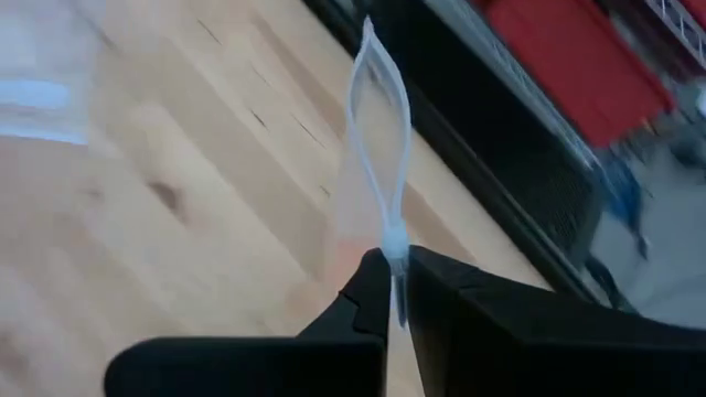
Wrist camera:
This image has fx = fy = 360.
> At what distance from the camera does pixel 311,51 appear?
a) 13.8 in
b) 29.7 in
a)
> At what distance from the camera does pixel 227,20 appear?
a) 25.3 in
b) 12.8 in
b)
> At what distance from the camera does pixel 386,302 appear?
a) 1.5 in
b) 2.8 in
b)
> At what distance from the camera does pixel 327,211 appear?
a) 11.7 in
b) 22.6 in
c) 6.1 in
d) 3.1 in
a)
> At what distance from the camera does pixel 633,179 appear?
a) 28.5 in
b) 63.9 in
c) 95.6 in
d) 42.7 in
b)
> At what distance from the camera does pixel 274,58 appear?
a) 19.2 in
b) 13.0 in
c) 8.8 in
b)
